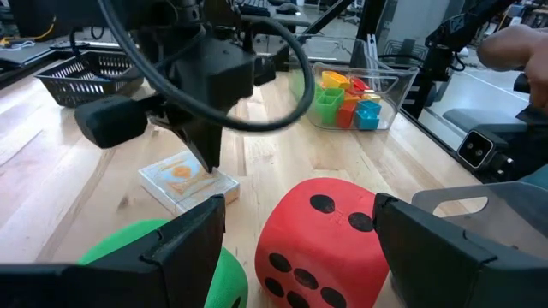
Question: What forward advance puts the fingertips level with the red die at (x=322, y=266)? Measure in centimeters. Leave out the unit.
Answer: 2.9

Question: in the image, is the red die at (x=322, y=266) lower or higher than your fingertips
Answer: lower

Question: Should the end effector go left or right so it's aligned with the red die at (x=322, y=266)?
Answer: right

